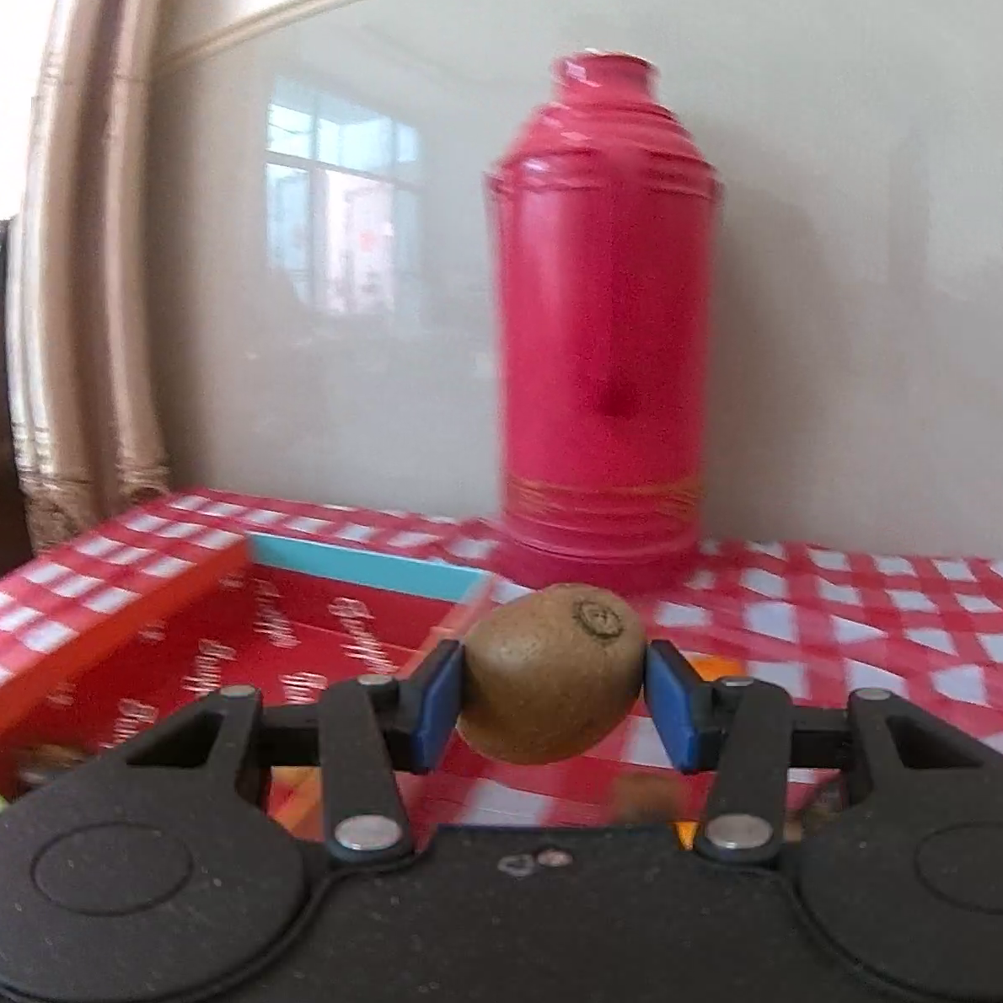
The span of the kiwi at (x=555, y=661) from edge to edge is 3.5 cm.
